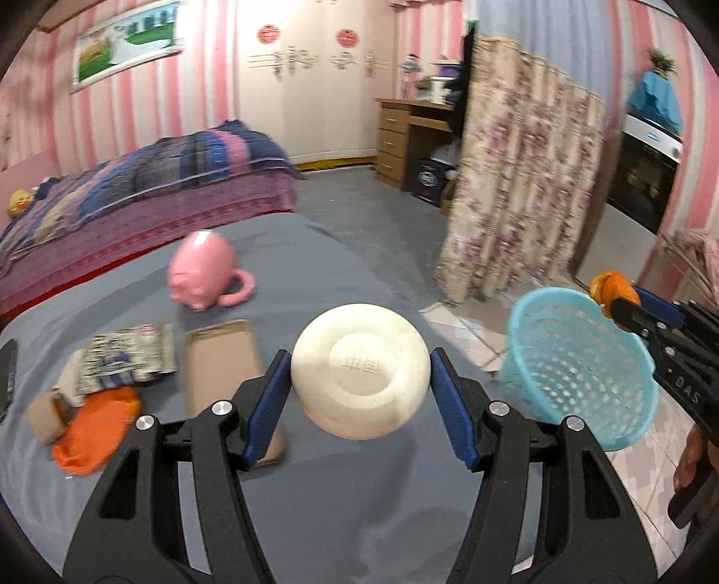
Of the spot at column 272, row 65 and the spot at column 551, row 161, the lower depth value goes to the spot at column 551, row 161.
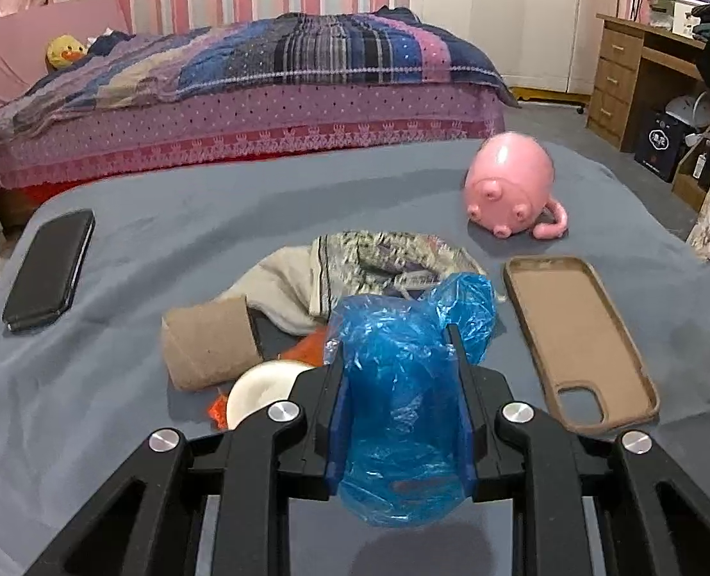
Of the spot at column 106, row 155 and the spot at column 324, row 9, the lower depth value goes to the spot at column 106, row 155.
